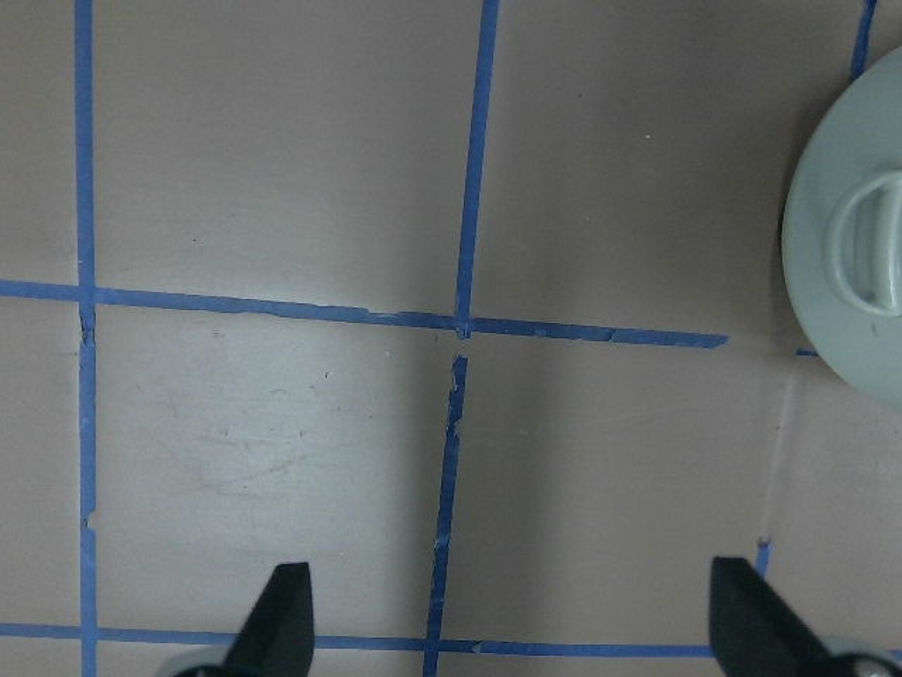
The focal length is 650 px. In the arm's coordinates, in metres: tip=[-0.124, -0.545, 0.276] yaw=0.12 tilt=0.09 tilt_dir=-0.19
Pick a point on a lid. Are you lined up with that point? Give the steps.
Lid: at (843, 205)
Going straight down, the gripper lands at: (439, 368)
Error right in the image ≈ 0.195 m
Error up in the image ≈ 0.096 m
Image right, in the arm's axes = (cos(yaw), sin(yaw)) = (cos(0.12), sin(0.12)) = (0.993, 0.120)
Image up, in the arm's axes = (-sin(yaw), cos(yaw)) = (-0.120, 0.993)
Move = error right × image right + error up × image up = 0.195 × (0.993, 0.120) + 0.096 × (-0.120, 0.993) = (0.182, 0.119) m
Goal = tip + move = (-0.124, -0.545) + (0.182, 0.119) = (0.058, -0.426) m
Length of the move = √(0.182² + 0.119²) = 0.217 m
Lined up (within 0.02 m)? 0.217 ≥ 0.02, so no
